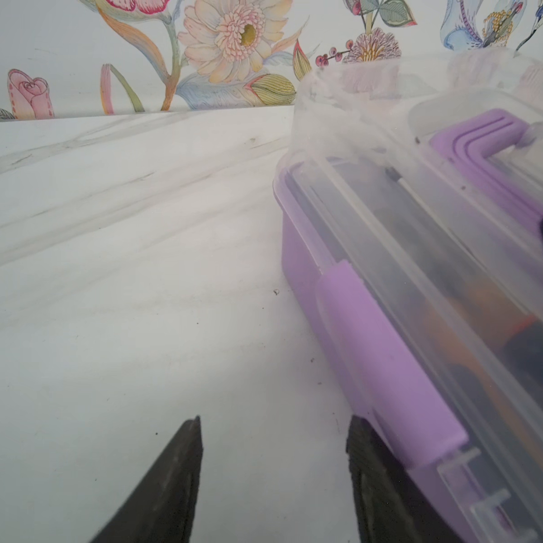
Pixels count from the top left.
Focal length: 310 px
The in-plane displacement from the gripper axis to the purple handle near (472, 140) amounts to 0.07 m right and 0.08 m up.
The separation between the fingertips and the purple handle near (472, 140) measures 0.12 m.
